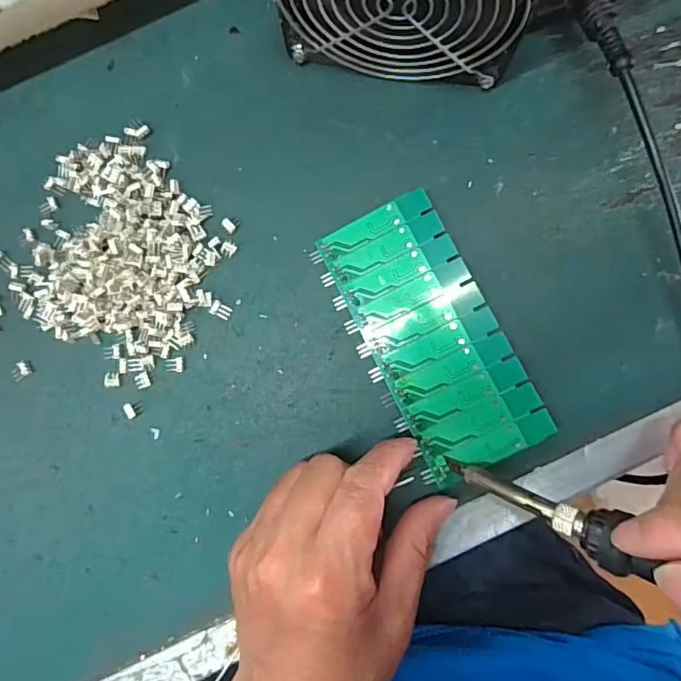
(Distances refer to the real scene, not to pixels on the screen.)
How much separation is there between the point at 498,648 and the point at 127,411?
274 mm

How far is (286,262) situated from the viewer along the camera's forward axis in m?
0.284

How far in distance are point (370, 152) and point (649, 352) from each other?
0.588ft

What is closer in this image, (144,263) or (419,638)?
(144,263)

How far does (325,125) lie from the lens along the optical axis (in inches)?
11.40

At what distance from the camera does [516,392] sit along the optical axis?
0.265 m

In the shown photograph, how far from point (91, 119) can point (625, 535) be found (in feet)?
1.070

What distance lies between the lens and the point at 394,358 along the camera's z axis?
0.274 metres

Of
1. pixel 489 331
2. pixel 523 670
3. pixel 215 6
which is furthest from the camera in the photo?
pixel 523 670

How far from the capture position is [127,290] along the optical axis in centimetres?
27.4

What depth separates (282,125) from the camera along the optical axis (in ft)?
0.955

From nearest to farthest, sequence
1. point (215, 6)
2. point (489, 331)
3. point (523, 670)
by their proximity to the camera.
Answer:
point (489, 331) < point (215, 6) < point (523, 670)

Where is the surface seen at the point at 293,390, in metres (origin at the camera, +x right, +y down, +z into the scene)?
(-0.025, 0.024, 0.281)

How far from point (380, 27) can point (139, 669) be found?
13.19 inches

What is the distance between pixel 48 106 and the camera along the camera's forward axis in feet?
0.946

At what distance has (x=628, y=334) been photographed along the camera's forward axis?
0.917 feet

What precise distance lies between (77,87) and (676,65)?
0.338 m

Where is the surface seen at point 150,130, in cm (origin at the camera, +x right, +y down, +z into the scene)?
(-10.9, -12.2, 28.8)

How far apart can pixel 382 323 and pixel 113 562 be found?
7.24 inches

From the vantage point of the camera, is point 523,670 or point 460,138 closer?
point 460,138

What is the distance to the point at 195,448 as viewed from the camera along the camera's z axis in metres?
0.280

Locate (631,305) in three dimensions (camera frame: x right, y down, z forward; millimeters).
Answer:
(151, -20, 280)

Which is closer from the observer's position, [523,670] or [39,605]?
[39,605]
